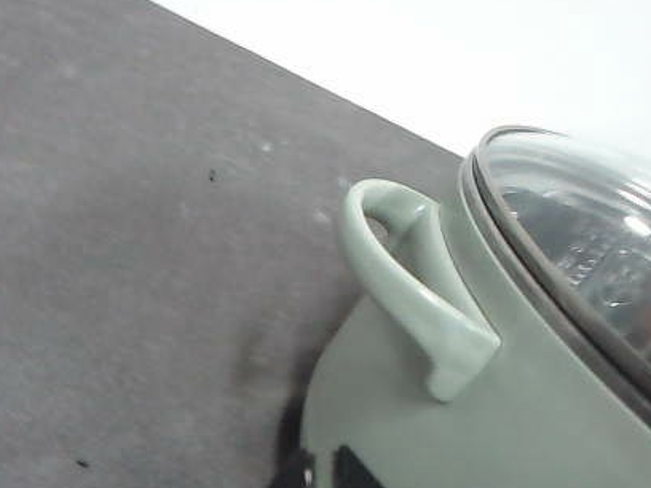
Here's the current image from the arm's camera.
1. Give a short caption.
Pale green pot with a clear lid on a grey surface
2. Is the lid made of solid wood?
No, the lid is clear and see-through with a metal-looking rim.
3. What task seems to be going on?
Possibly reaching for a lidded pot
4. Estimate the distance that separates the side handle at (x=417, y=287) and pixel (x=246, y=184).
It's about 31.3 cm.
